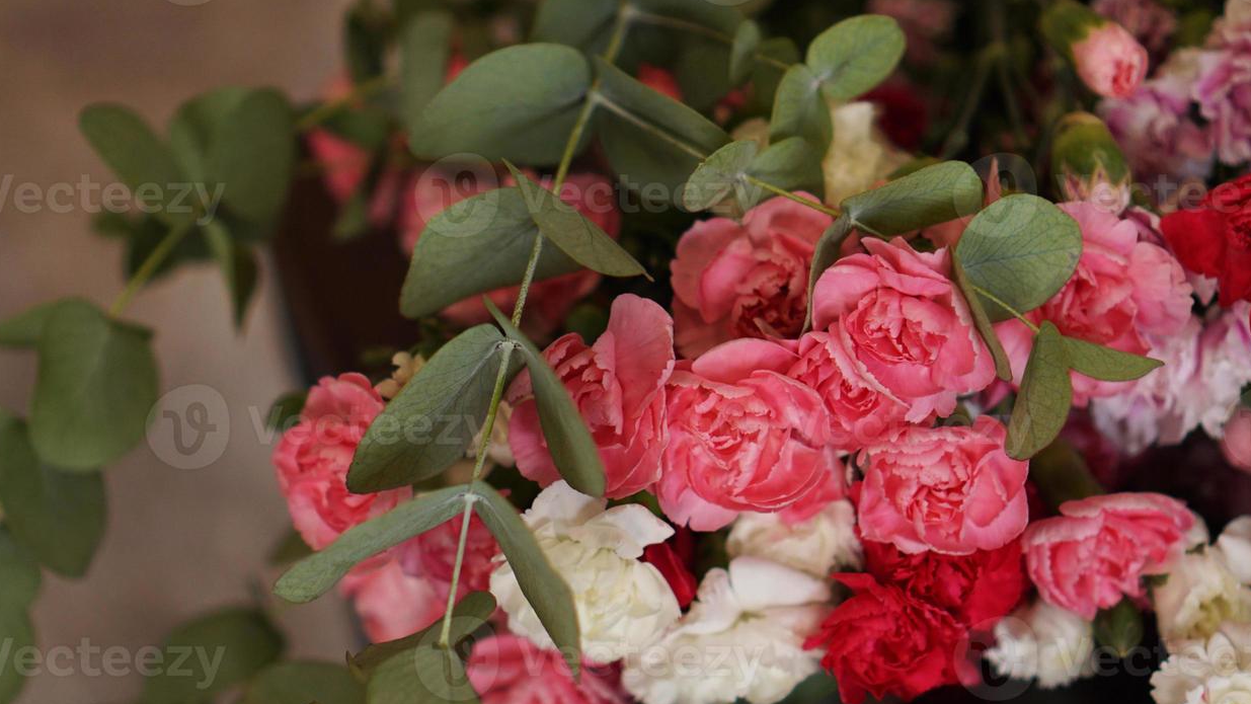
Looking at this photo, what's the depth of point (455,271)?
306 mm
Distance from the round green leaf @ (89,388) to point (22,503)?
42 mm
What's the distance from my viewpoint to point (1229,579)?
310 mm
How far back from the lens is the round green leaf @ (89,388)?
390 mm
